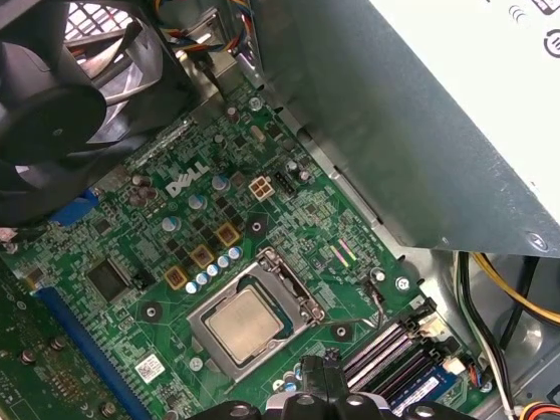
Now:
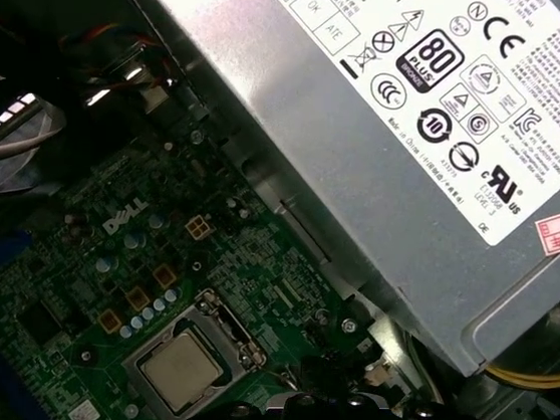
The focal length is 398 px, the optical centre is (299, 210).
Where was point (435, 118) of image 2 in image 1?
[558, 37]
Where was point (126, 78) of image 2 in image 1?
[199, 42]
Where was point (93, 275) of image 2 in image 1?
[157, 236]
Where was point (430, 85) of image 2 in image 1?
[553, 9]
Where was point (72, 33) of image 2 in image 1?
out of view
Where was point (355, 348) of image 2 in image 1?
[408, 304]
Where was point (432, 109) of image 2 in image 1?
[555, 29]
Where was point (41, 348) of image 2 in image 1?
[108, 304]
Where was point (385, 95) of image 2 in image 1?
[515, 17]
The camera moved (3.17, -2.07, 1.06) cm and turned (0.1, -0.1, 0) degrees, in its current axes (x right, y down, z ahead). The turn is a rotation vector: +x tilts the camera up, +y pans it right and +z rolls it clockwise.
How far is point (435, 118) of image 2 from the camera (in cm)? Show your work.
Same point in image 1: (558, 37)
Lens distortion: small
Corrected for the turn = (558, 37) rotated by (-0.1, 0.1, 0) degrees = (559, 38)
Shift in x = 559 − 435 = 124 px
Pixels from centre = 559 − 299 = 260 px
Depth = (focal length × move right − pixels from centre × move ahead) ÷ shift = (398 × 3.17 − 260 × 1.06) ÷ 124 = (1261.66 − 275.6) ÷ 124 = 986.06 ÷ 124 = 8.0 cm
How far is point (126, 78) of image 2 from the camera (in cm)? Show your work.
Same point in image 1: (199, 42)
Lens distortion: small
Corrected for the turn = (199, 42) rotated by (-0.1, 0.1, 0) degrees = (200, 43)
Shift in x = 200 − 126 = 74 px
Pixels from centre = 200 − 299 = -99 px
Depth = (focal length × move right − pixels from centre × move ahead) ÷ shift = (398 × 3.17 − (-99) × 1.06) ÷ 74 = (1261.66 − (-104.94)) ÷ 74 = 1366.6 ÷ 74 = 18.5 cm
